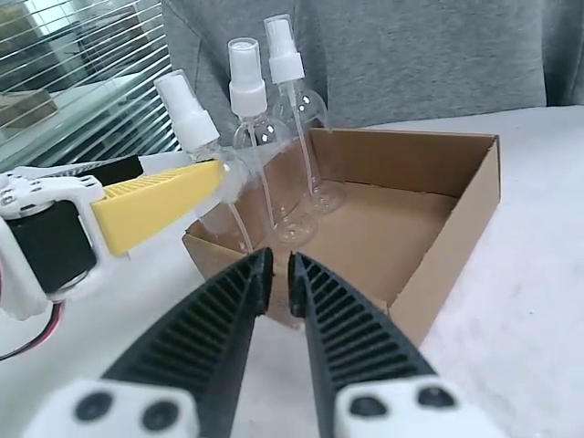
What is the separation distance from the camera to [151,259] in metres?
0.379

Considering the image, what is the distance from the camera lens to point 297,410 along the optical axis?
0.725 feet

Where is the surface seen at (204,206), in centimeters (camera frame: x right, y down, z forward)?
(-5.9, -0.8, 25.9)

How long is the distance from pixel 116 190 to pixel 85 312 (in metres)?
0.195

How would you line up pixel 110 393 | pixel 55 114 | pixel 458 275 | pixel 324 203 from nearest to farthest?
pixel 110 393 < pixel 458 275 < pixel 324 203 < pixel 55 114

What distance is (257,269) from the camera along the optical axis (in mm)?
130

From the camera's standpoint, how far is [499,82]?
37.5cm

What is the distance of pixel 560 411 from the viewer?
7.17 inches

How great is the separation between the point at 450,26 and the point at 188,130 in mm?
246

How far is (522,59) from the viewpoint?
1.170 ft

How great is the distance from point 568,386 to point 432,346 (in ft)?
0.206

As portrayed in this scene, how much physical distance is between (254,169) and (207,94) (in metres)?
0.230

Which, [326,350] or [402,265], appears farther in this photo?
[402,265]

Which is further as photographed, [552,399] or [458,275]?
[458,275]

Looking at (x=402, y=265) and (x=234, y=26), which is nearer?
(x=402, y=265)

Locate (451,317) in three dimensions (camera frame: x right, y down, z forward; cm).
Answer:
(8.7, 5.6, 23.5)

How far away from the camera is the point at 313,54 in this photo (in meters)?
0.396

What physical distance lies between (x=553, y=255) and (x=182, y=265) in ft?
0.921

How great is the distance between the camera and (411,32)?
0.354 m

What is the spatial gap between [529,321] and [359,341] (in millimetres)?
167

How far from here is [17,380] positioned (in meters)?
0.294

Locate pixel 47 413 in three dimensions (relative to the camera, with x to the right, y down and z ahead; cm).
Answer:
(-4.3, 3.3, 6.9)

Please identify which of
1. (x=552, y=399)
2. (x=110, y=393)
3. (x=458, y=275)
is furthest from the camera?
(x=458, y=275)
